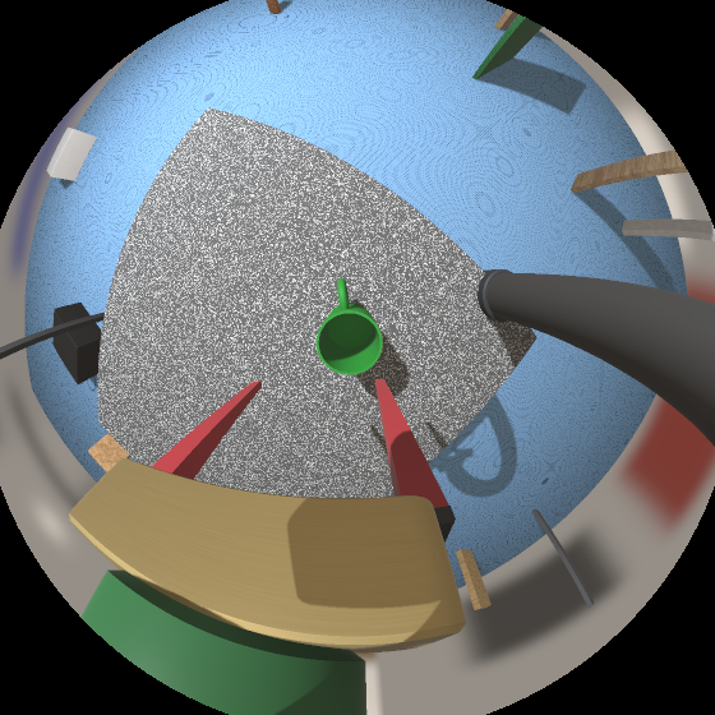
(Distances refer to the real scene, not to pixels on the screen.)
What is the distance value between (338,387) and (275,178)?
1.201ft

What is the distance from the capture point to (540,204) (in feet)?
2.982

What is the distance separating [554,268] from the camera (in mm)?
1031

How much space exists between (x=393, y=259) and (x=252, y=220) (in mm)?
234

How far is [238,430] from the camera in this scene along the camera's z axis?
41.9 cm

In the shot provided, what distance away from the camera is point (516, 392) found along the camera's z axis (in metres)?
1.275

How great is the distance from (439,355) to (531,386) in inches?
53.77

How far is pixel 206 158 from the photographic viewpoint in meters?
0.255

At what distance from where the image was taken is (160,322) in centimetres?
34.6

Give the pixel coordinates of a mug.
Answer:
(349, 337)

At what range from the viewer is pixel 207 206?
28.8cm

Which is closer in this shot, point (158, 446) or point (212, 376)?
point (212, 376)

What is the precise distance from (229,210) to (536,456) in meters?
2.376

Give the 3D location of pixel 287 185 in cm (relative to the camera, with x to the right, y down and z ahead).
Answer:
(-10.8, -26.7, 28.9)

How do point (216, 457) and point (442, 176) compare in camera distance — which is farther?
point (442, 176)

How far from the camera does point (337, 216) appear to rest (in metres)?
0.310

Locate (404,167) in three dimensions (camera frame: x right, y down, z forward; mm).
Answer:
(229, -931, 883)

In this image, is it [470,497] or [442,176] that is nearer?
[442,176]
